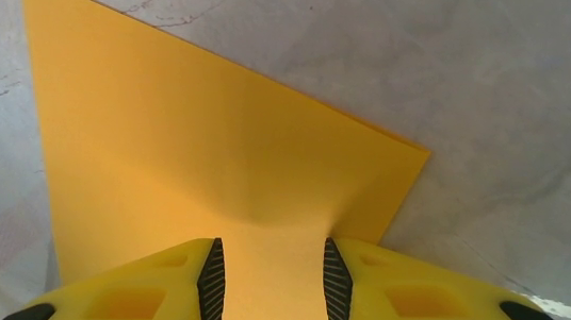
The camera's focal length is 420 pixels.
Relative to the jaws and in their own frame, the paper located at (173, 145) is 2.4 centimeters left, 1.9 centimeters up and 1.7 centimeters forward.
